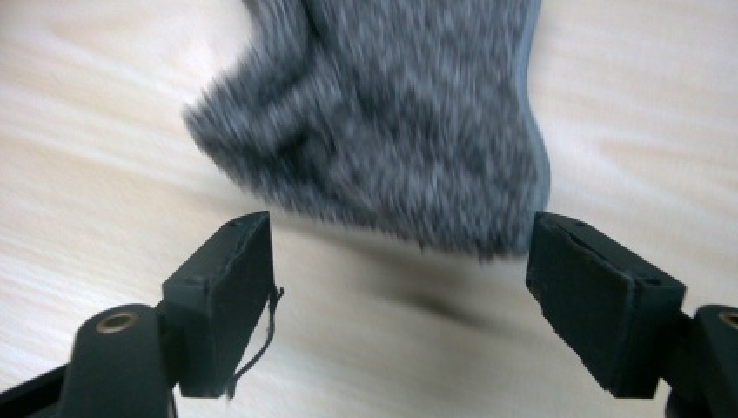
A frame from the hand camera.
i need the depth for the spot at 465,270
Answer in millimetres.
Roughly 138 mm from the viewpoint.

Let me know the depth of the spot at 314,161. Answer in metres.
0.125 m from the camera.

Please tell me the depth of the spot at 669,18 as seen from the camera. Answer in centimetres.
16.4 cm from the camera.

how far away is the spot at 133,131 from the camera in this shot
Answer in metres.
The camera is 0.157 m from the spot at 133,131.

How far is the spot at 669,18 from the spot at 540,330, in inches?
Best guess: 5.8 in.

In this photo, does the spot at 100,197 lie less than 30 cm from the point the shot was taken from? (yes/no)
Yes

